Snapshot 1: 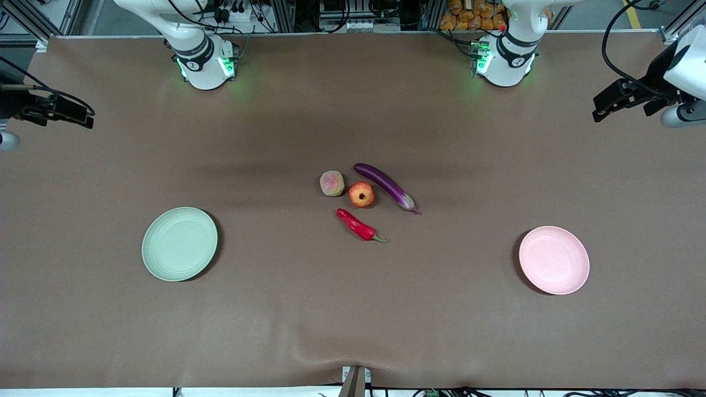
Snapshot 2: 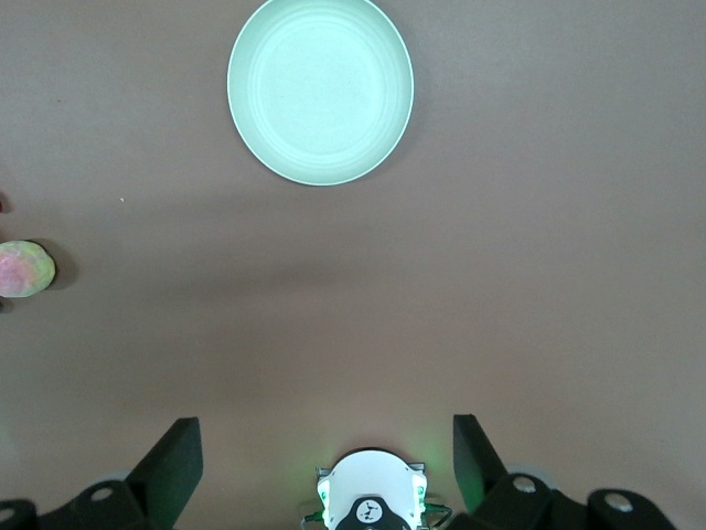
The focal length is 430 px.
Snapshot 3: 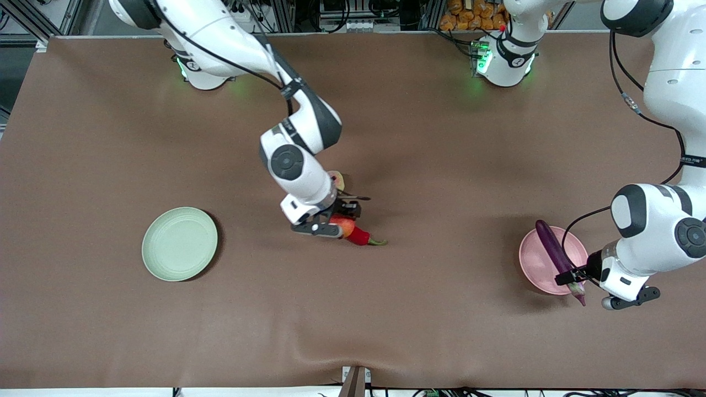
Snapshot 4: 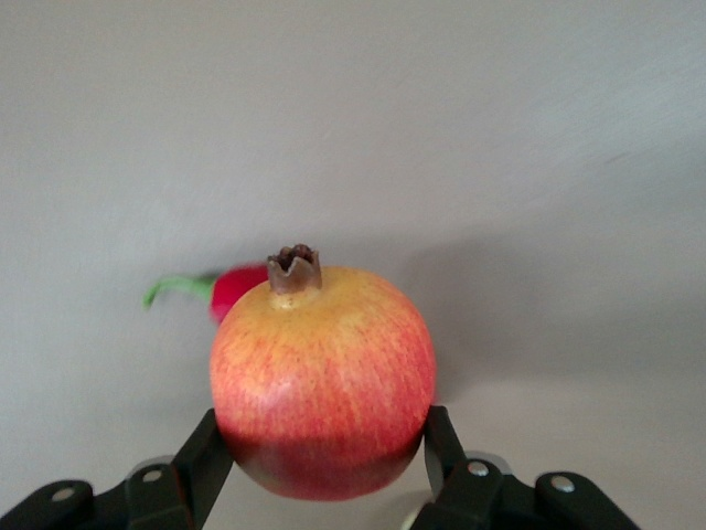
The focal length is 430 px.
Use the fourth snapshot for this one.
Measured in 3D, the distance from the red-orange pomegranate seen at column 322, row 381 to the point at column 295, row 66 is 190 millimetres.
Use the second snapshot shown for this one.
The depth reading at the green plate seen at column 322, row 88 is 526 millimetres.
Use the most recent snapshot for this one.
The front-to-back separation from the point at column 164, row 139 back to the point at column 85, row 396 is 47 millimetres.
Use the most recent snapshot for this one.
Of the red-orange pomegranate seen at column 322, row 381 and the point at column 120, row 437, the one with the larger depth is the point at column 120, row 437.
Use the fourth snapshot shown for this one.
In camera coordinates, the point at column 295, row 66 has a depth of 237 millimetres.
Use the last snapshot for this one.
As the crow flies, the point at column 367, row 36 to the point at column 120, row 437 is 315 millimetres.
